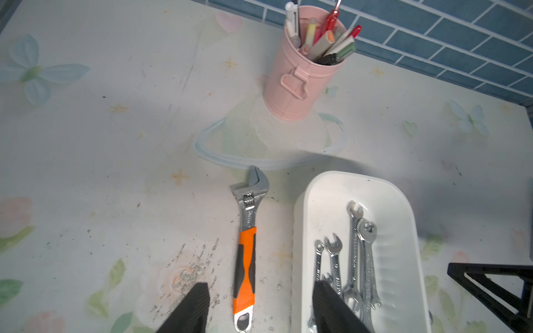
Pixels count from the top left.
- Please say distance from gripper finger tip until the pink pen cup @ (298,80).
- 240 mm.
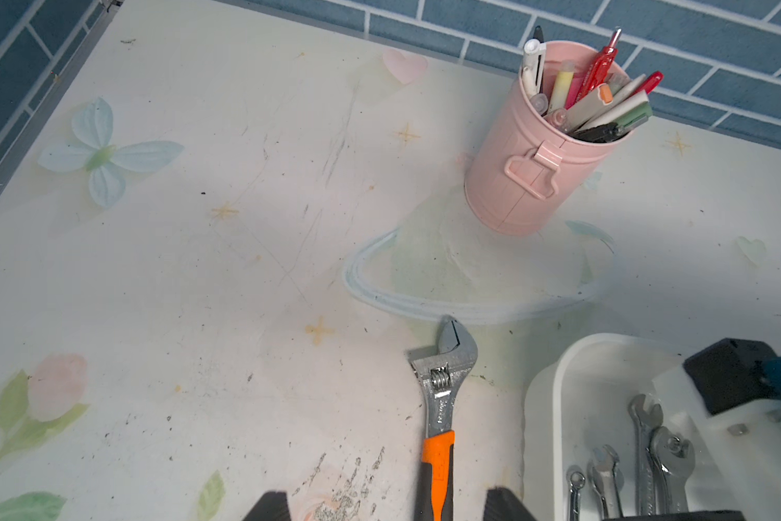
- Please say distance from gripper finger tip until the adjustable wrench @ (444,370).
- 193 mm.
